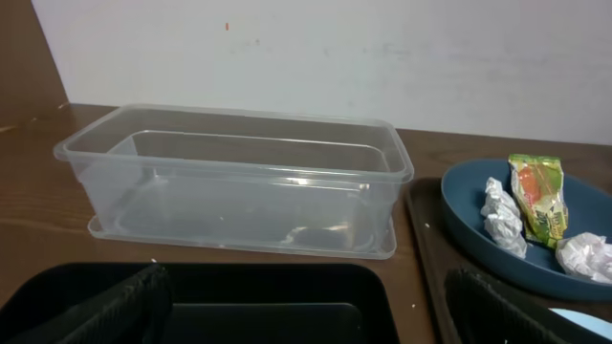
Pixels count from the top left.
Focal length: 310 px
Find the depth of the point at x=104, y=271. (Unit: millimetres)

Roughly 248 millimetres.

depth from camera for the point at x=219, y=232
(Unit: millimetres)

Roughly 318 millimetres.

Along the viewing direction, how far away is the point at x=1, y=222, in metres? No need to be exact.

Roughly 0.34 metres.

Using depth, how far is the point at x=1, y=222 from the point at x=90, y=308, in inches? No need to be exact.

Roughly 16 inches.

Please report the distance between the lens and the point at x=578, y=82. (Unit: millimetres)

Roughly 530 millimetres.

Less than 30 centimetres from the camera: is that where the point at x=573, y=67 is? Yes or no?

No.

